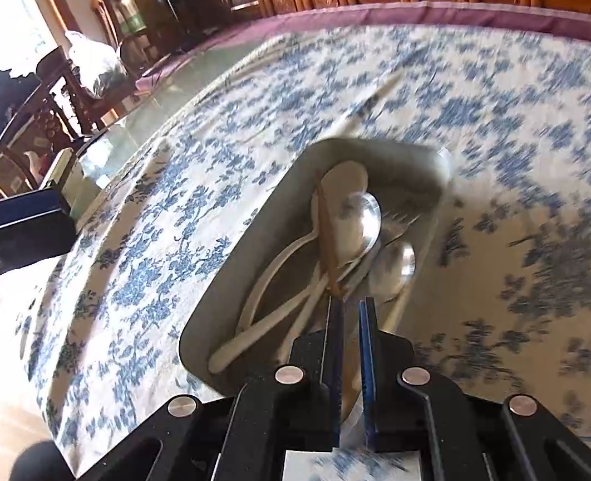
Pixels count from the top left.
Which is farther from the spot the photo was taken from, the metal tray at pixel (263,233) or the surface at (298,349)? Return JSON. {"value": "metal tray at pixel (263,233)"}
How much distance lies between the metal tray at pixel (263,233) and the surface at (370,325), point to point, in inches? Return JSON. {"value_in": 6.3}
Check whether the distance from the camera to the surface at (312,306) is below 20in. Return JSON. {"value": true}
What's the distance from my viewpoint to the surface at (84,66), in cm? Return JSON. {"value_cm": 145.1}
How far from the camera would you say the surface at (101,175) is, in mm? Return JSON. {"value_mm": 567}
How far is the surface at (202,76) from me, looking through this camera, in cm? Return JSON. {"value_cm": 69.2}
